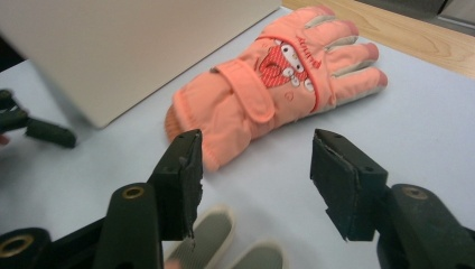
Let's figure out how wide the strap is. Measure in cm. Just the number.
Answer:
2.2
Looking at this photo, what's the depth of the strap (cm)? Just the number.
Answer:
19.1
